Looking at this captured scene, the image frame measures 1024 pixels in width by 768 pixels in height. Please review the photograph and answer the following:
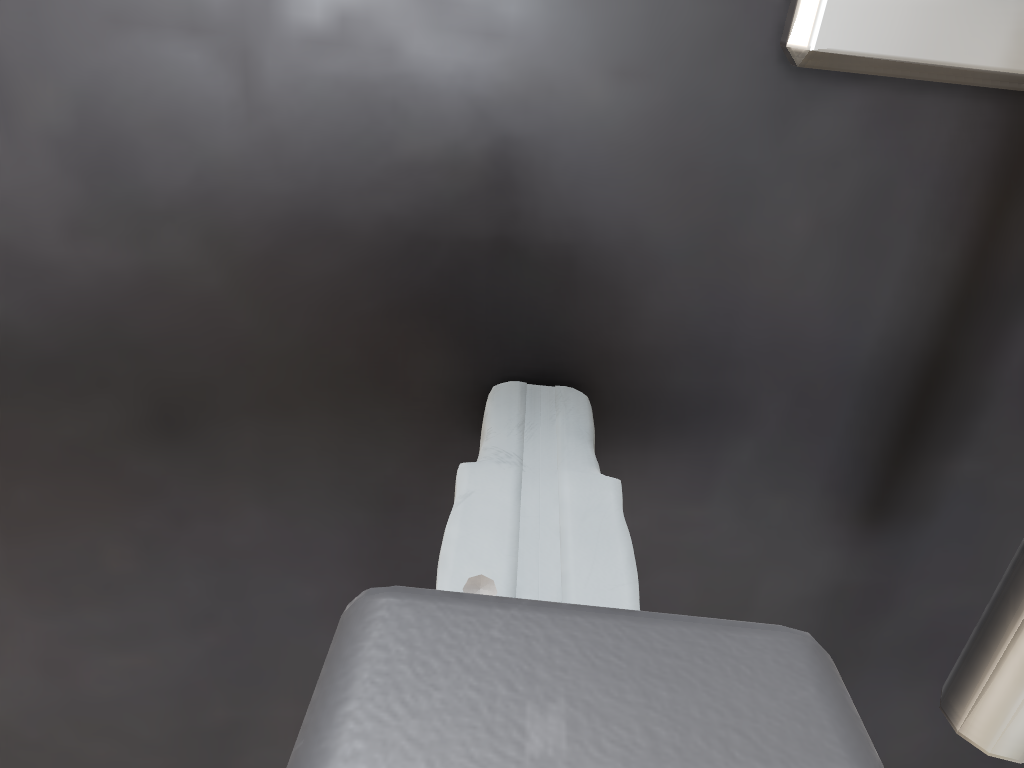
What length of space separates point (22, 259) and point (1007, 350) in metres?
0.205

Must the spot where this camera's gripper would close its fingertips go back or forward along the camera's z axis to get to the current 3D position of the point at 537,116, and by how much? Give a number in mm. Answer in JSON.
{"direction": "back", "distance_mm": 29}

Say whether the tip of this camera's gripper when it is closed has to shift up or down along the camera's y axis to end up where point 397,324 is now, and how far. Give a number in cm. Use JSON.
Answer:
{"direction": "up", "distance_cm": 2.0}

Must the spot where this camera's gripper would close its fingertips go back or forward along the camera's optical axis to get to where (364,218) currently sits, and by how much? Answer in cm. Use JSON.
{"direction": "back", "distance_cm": 2.3}

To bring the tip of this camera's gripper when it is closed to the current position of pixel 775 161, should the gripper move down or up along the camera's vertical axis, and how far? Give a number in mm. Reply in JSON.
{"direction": "up", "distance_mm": 50}

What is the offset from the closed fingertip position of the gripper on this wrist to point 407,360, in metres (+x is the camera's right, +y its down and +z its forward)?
(-0.027, -0.013, -0.007)

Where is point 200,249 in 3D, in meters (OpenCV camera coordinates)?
(-0.059, -0.025, 0.146)

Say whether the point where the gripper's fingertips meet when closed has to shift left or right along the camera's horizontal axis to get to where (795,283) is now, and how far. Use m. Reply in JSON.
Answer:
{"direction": "right", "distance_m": 0.053}

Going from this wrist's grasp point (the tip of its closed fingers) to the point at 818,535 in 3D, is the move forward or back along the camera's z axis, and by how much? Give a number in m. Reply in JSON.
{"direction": "forward", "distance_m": 0.027}

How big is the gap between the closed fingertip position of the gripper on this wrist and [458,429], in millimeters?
17

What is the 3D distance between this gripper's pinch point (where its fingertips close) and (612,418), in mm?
18

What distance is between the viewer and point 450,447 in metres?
0.173

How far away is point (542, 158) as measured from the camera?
143 mm

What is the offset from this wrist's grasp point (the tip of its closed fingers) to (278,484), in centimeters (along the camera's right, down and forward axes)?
(-5.8, 1.5, 0.5)

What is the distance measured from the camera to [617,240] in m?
0.152

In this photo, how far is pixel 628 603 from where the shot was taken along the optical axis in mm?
100

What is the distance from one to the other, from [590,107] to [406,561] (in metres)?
0.112

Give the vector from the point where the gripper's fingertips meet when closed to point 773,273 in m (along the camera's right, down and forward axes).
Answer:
(0.048, -0.030, -0.010)

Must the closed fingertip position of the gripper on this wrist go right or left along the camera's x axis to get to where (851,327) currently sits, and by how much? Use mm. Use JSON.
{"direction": "right", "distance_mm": 68}

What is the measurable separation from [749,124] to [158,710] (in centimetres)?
20.3
